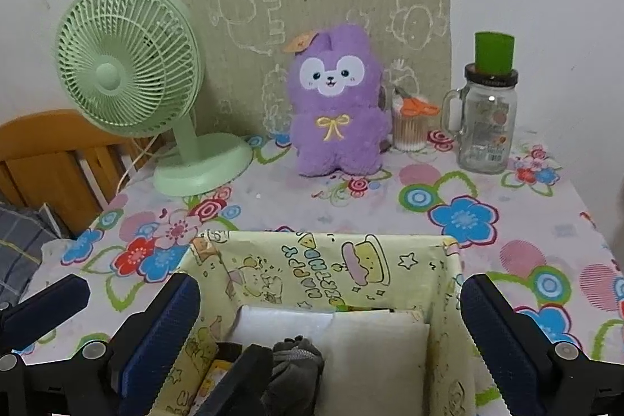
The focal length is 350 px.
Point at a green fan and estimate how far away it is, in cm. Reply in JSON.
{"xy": [129, 66], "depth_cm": 32.9}
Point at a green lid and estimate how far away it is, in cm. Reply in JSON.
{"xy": [493, 46], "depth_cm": 36.1}
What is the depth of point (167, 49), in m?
0.333
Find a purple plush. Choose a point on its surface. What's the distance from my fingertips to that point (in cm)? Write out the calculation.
Where the fingertips would meet: at (332, 278), depth ~ 12.9 cm
Purple plush: at (339, 125), depth ~ 44.9 cm
Ahead = object depth - fingertip depth = 44.9 - 12.9 = 32.0 cm
Right of the fingertips ~ 1.2 cm
Down from the fingertips ~ -11.0 cm
Total distance = sqrt(ahead**2 + right**2 + down**2) = sqrt(32.0**2 + 1.2**2 + (-11.0)**2) = 33.9 cm
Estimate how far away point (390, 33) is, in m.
0.494
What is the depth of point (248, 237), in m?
0.250
